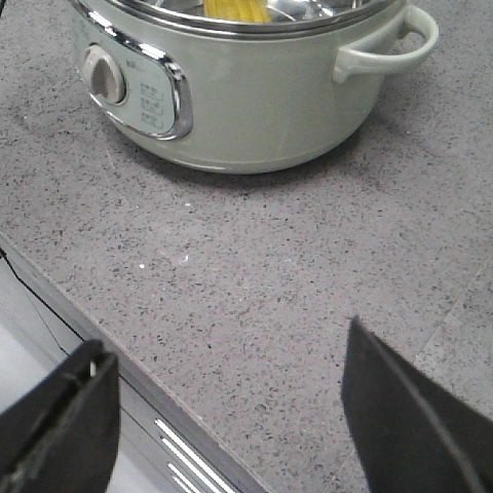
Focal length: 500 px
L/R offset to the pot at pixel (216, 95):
Left 6 mm.
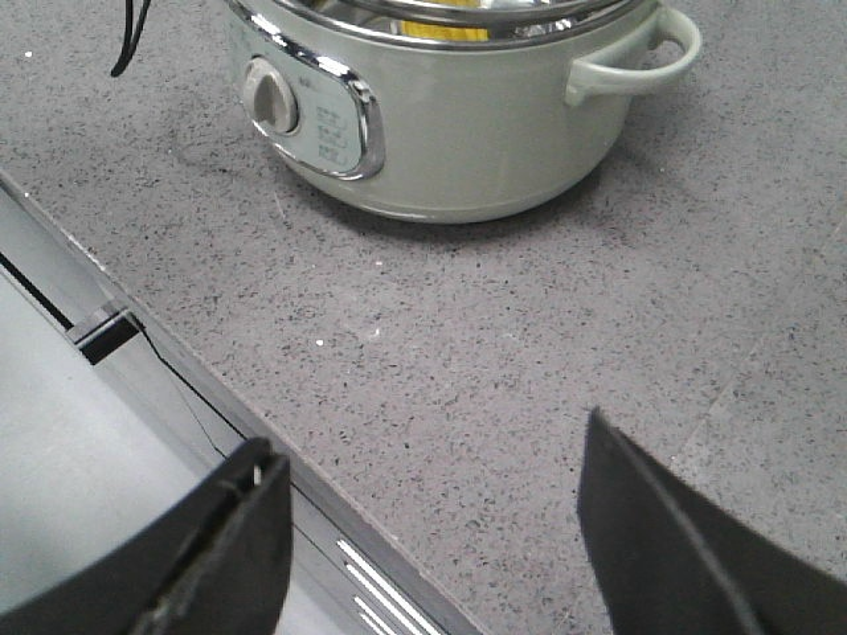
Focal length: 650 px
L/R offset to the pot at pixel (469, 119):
Right 19 mm.
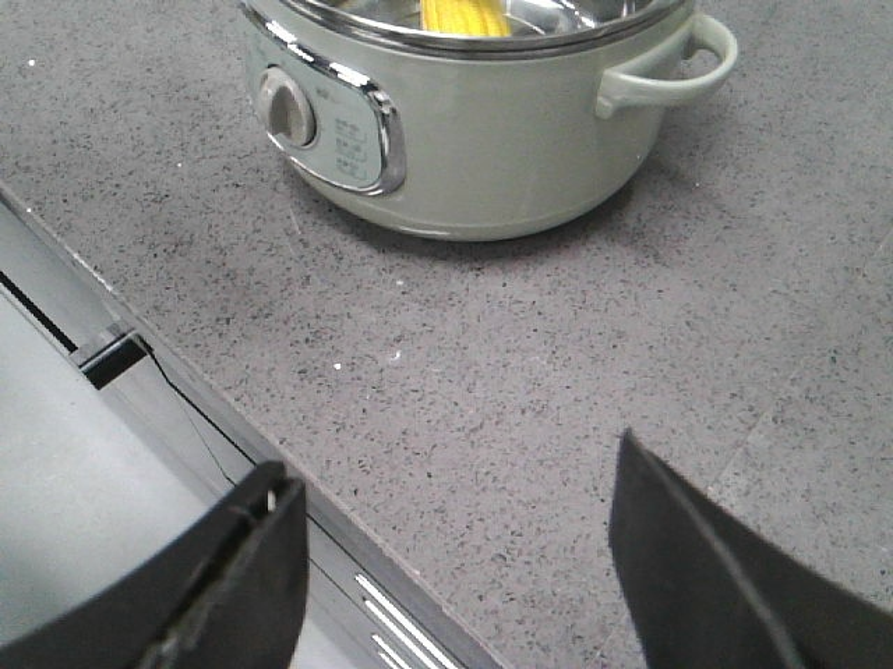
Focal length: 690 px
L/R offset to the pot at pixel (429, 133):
Left 11 mm.
